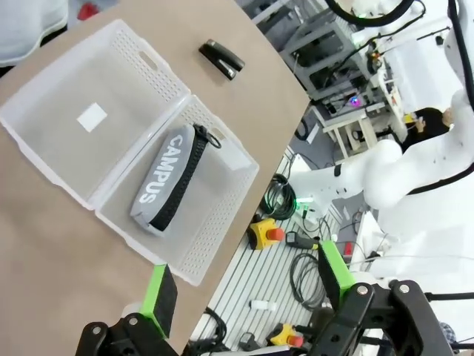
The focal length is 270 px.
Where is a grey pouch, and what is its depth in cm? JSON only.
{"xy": [161, 192], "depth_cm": 42.6}
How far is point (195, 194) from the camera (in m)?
0.547
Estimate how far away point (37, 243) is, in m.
0.331
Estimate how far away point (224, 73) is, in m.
0.661
